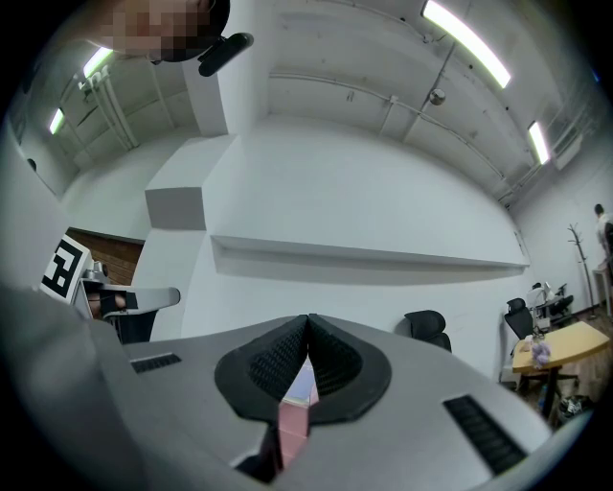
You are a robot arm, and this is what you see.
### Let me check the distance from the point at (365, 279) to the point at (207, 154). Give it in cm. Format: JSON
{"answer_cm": 115.4}

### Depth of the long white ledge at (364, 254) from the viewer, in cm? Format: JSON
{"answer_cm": 76.7}

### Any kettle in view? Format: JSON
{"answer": false}

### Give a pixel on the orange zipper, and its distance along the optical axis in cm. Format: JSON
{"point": null, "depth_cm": null}

